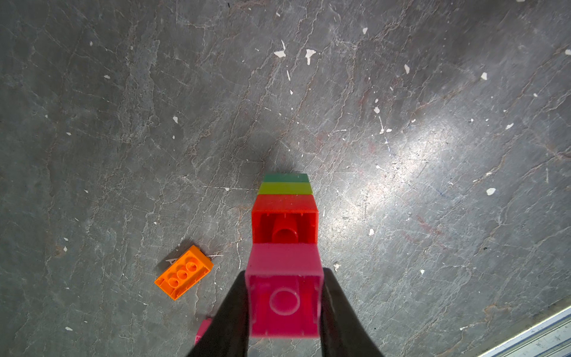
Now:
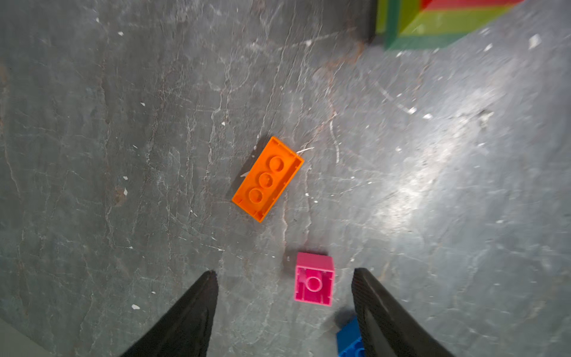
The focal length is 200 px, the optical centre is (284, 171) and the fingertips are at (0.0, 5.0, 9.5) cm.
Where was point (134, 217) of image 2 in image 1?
[72, 268]
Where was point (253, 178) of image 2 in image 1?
[173, 270]
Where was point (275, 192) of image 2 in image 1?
[188, 284]
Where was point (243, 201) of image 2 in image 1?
[163, 283]
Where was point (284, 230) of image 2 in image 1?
[195, 301]
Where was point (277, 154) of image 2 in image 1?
[192, 260]
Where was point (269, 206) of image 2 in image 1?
[182, 292]
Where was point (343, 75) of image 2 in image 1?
[249, 216]
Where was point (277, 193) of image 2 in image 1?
[189, 284]
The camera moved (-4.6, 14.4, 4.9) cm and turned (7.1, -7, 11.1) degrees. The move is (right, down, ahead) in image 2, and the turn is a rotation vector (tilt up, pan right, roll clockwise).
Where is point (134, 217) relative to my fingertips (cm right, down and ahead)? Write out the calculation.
In image 1: (72, 268)
Lens distortion: small
Without the rotation = (72, 268) rotated by (-7.1, 7, -11.1) degrees = (127, 324)
Shift in y = 324 - 217 = 107 px
Pixels from centre = 324 - 171 = 153 px
Depth = (focal length × move down - pixels from centre × move ahead) / shift = (200 × 14.4 - 153 × 4.9) / 107 = (2880 - 749.7) / 107 = 2130.3 / 107 = 19.9 cm
Right of the camera ≈ -15.0 cm
Down from the camera ≈ 4.3 cm
From the fingertips = (right, down, depth) - fingertips = (-15.0, 4.3, 19.9) - (0.0, 5.0, 9.5) = (-15.0, -0.7, 10.4) cm
If I closed now, would that point be between the fingertips? no
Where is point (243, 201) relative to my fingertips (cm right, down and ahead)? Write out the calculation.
In image 1: (163, 283)
Lens distortion: small
Without the rotation = (163, 283) rotated by (-7.1, 7, -11.1) degrees = (212, 330)
Shift in y = 330 - 201 = 129 px
Pixels from centre = 330 - 171 = 159 px
Depth = (focal length × move down - pixels from centre × move ahead) / shift = (200 × 14.4 - 159 × 4.9) / 129 = (2880 - 779.1) / 129 = 2100.9 / 129 = 16.3 cm
Right of the camera ≈ -3.4 cm
Down from the camera ≈ 2.3 cm
From the fingertips = (right, down, depth) - fingertips = (-3.4, 2.3, 16.3) - (0.0, 5.0, 9.5) = (-3.4, -2.7, 6.8) cm
If I closed now, would that point be between the fingertips? no
